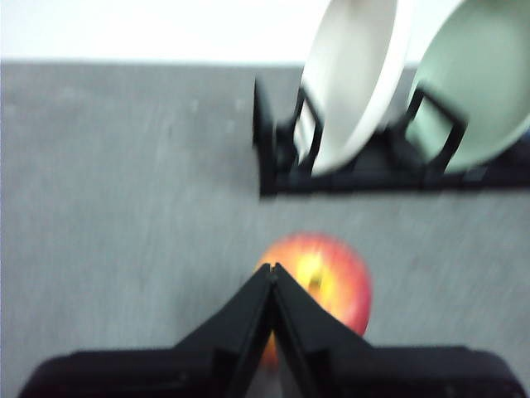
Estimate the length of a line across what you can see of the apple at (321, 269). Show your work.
Actual size ≈ 6.5 cm
Opposite edges: (278, 241), (370, 301)
Size in pixels = sqrt((370 - 278)^2 + (301 - 241)^2) = 110 px
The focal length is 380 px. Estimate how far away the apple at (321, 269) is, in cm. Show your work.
Distance from the camera = focal length * actual size / size in pixels = 380 * 6.5 / 110 = 22.5 cm
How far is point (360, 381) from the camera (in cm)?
5.2
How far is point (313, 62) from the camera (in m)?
0.436
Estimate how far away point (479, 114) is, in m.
0.389
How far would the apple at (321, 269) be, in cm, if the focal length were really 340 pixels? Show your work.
Distance from the camera = focal length * actual size / size in pixels = 340 * 6.5 / 110 = 20.1 cm
